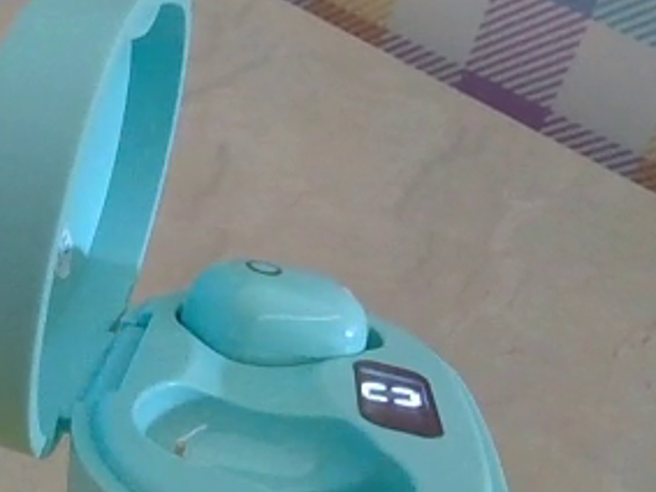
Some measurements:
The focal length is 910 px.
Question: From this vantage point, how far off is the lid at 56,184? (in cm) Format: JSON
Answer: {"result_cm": 6.7}

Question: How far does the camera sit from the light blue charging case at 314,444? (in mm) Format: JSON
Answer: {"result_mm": 83}

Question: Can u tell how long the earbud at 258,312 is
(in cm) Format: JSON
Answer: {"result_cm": 2.0}

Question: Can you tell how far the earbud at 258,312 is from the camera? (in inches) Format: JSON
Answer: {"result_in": 3.8}

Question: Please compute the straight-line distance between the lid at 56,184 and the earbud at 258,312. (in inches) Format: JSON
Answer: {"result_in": 1.3}

